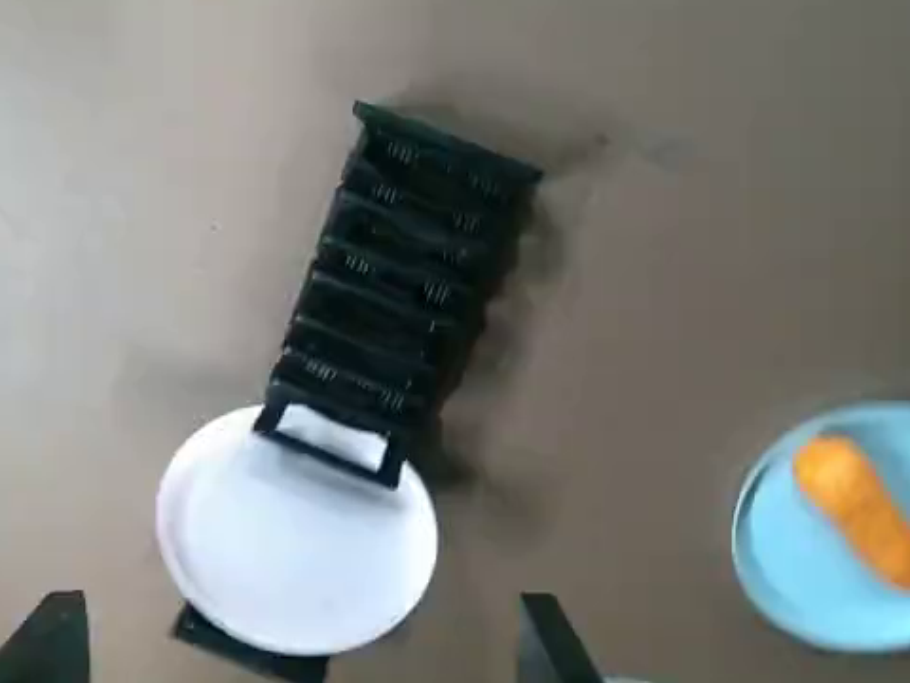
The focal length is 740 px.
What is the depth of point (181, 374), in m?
0.571
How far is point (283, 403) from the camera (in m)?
0.524
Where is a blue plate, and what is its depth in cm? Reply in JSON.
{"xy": [791, 560], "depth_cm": 53.6}
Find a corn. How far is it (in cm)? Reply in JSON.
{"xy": [859, 511], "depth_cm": 50.1}
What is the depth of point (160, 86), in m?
0.522
